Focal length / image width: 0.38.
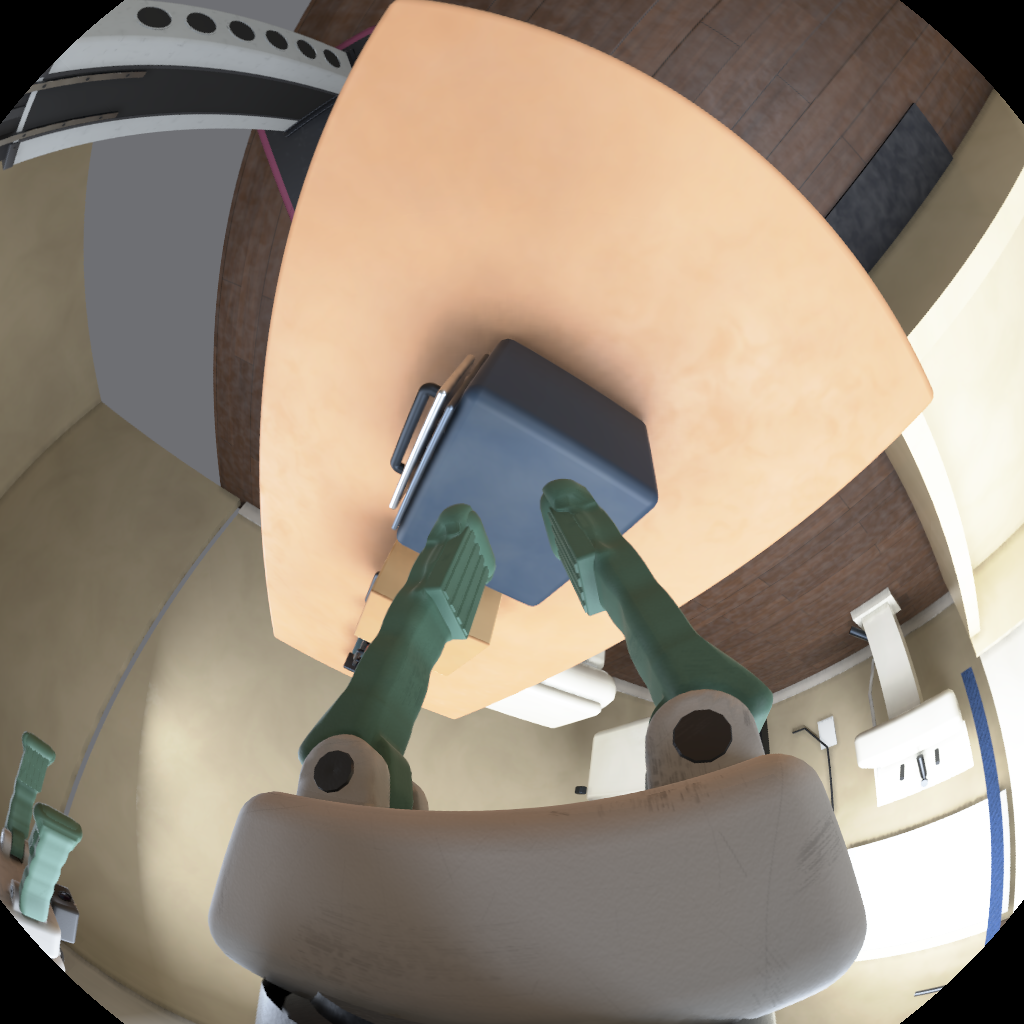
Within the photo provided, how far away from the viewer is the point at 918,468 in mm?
523

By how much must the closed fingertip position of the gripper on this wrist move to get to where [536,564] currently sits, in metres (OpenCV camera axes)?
(0.014, 0.028, 0.114)

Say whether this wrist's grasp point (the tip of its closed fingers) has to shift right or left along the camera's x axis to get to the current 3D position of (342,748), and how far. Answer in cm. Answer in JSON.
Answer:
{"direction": "left", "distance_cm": 3.4}

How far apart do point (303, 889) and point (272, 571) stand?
623 millimetres

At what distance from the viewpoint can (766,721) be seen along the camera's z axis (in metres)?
2.045

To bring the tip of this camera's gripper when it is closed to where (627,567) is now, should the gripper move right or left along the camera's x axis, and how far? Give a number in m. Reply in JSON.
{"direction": "right", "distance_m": 0.026}

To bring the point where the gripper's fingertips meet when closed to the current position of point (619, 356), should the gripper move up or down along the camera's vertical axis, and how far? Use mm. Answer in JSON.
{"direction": "up", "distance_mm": 108}

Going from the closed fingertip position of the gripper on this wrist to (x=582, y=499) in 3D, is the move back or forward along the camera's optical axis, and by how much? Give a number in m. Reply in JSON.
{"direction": "back", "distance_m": 0.019}

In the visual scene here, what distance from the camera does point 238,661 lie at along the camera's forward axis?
130.9cm

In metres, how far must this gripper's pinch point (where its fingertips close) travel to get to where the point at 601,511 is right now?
0.035

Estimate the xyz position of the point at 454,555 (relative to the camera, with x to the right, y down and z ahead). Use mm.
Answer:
(-17, 13, 111)

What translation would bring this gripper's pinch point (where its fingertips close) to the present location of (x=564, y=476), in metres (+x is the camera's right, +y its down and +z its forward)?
(0.025, -0.024, 0.062)

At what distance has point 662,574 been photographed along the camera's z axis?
36.7cm

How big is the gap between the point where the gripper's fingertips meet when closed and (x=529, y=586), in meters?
0.140

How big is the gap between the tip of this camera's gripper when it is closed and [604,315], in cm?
16.3

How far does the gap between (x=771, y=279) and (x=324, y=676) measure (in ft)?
6.144

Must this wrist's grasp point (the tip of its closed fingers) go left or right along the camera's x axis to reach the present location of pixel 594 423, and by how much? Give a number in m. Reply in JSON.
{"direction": "right", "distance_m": 0.045}

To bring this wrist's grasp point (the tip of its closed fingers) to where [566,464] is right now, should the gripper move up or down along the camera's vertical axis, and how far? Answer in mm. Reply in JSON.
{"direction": "up", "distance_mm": 30}

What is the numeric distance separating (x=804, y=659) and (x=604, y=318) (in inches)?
103.16

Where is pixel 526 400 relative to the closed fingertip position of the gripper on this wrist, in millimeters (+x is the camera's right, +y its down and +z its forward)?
(6, -62, 54)
